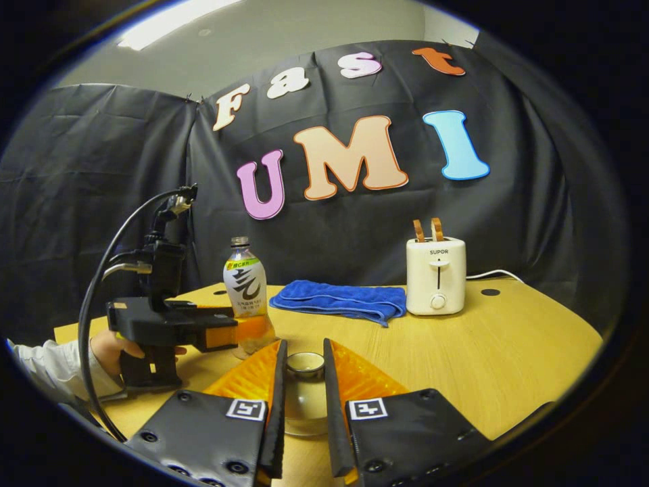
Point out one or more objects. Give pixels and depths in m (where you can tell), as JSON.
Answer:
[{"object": "wooden table", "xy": [482, 352]}, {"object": "teacup lid", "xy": [303, 404], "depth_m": 0.084}, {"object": "bottle", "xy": [245, 291], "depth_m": 0.262}]

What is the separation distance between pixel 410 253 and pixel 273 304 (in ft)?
1.25

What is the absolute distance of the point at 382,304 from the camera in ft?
1.46

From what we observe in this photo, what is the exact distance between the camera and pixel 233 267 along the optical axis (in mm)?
261

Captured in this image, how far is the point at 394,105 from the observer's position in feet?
2.16

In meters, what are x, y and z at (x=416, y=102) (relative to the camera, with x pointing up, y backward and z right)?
(0.614, -0.622, 0.368)

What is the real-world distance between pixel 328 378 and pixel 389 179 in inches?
27.57

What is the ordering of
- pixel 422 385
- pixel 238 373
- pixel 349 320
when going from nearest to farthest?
pixel 238 373 → pixel 422 385 → pixel 349 320

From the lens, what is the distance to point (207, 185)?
38.19 inches

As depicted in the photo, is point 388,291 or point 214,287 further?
point 214,287

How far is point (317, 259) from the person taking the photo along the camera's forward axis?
0.80m

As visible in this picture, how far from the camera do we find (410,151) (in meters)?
0.65

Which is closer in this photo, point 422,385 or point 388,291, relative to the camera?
point 422,385

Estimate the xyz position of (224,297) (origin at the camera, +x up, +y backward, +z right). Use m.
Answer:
(-0.205, -0.656, -0.335)

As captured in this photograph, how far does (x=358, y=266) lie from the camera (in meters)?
0.75

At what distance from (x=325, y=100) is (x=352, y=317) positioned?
3.072 ft

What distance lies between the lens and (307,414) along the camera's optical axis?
7.6 cm

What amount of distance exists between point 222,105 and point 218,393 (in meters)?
1.56
